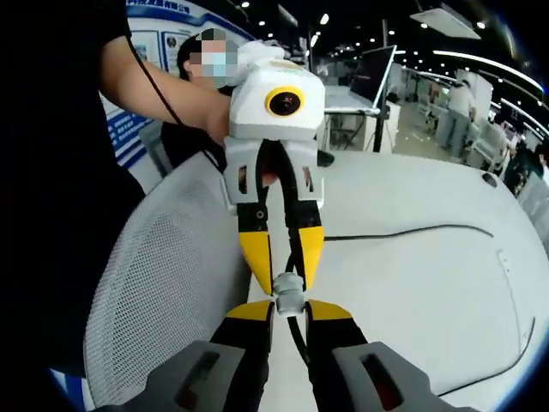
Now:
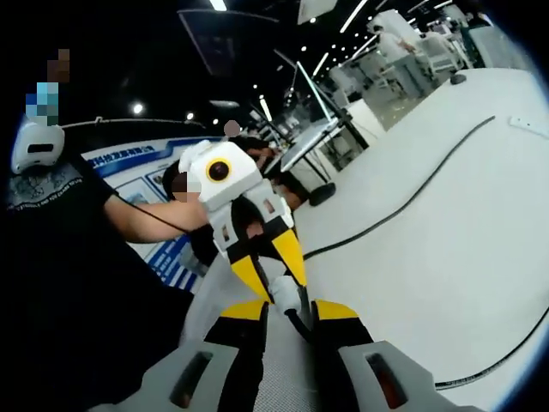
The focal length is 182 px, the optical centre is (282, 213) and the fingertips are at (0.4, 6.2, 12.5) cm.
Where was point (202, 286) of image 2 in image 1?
[158, 187]
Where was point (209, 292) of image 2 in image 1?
[162, 197]
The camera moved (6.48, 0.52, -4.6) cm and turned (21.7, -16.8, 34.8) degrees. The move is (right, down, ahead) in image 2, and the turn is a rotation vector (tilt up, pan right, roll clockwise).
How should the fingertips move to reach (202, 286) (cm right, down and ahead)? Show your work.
Match in image 1: (158, 187)
Lens distortion: too large to triangulate
Estimated depth ≈ 27.7 cm
Right of the camera ≈ -14.0 cm
Down from the camera ≈ 12.7 cm
Offset = (right, down, depth) - fingertips = (-14.0, 12.7, 27.7) - (0.4, 6.2, 12.5) = (-14.4, 6.5, 15.2) cm
If I closed now, would that point be between the fingertips? no
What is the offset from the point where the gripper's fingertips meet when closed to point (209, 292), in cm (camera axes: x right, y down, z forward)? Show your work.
Match in image 1: (162, 197)
Lens distortion: too large to triangulate
Estimated depth ≈ 27.5 cm
Right of the camera ≈ -12.6 cm
Down from the camera ≈ 13.6 cm
Offset = (right, down, depth) - fingertips = (-12.6, 13.6, 27.5) - (0.4, 6.2, 12.5) = (-13.0, 7.4, 15.0) cm
If I closed now, would that point be between the fingertips? no
